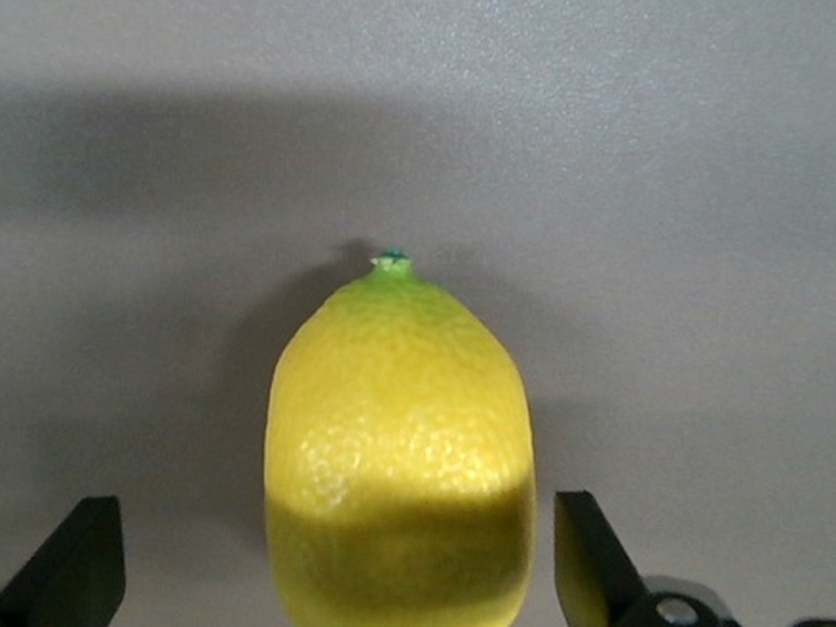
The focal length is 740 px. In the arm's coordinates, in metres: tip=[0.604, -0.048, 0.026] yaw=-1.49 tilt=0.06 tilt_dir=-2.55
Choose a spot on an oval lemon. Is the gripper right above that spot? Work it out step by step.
Oval lemon: pixel (399, 474)
Where the gripper would land: (339, 504)
Gap right in the image: about 0.012 m
Gap up in the image: about 0.022 m
Image right, in the arm's axes = (cos(yaw), sin(yaw)) = (cos(-1.49), sin(-1.49)) = (0.081, -0.997)
Image up, in the arm's axes = (-sin(yaw), cos(yaw)) = (0.997, 0.081)
Move = gap right * image right + gap up * image up = 0.012 * (0.081, -0.997) + 0.022 * (0.997, 0.081) = (0.023, -0.010) m
Target = tip + move = (0.604, -0.048) + (0.023, -0.010) = (0.627, -0.058) m
Distance to move = sqrt(0.023^2 + (-0.010)^2) = 0.025 m
Lined up (within 0.02 m)? 0.025 >= 0.02, so no
